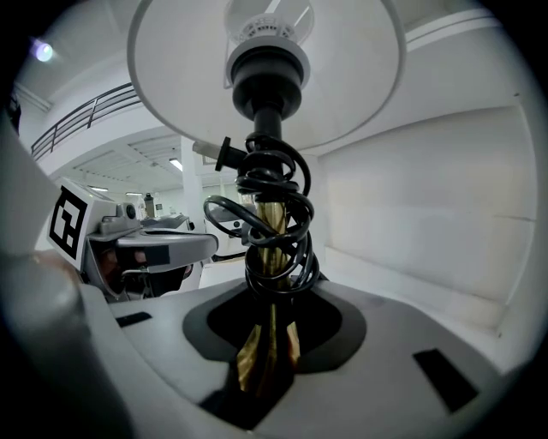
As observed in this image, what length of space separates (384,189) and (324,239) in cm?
33.8

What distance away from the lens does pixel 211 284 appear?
1.652ft

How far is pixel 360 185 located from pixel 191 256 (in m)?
0.503

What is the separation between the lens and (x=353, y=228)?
462mm

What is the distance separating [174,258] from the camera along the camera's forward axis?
10.4cm

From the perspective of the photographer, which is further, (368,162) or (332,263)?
(332,263)

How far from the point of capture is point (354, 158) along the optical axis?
400 mm

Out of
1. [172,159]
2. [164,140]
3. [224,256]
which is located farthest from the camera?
[172,159]

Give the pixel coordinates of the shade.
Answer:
(351,69)

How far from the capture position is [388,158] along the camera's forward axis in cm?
29.1

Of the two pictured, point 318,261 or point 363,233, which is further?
point 318,261

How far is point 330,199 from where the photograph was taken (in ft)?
1.797

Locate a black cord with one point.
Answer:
(295,199)

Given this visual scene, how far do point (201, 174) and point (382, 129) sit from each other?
757mm

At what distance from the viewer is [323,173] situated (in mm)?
543

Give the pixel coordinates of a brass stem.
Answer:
(271, 214)

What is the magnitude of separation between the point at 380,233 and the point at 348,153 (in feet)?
0.993

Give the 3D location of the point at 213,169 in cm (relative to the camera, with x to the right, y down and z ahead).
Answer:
(-32.6, -24.2, 61.2)

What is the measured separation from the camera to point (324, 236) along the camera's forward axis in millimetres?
581

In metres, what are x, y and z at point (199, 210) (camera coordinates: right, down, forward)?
(-1.034, -0.073, 1.601)
